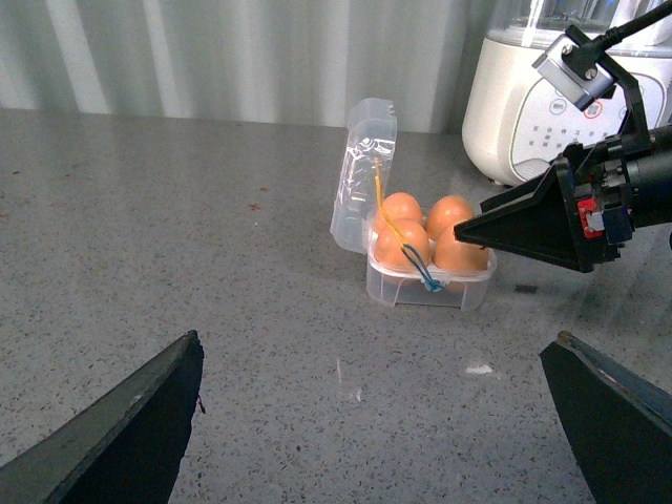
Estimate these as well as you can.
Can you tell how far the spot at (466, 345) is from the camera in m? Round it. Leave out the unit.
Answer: 0.30
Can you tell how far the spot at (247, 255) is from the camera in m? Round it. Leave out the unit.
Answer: 0.38
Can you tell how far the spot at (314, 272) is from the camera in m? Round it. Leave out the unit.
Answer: 0.37
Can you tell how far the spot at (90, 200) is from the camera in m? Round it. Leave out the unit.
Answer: 0.46
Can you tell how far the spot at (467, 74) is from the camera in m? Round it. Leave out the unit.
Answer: 0.70
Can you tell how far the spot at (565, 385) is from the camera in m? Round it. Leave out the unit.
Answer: 0.09
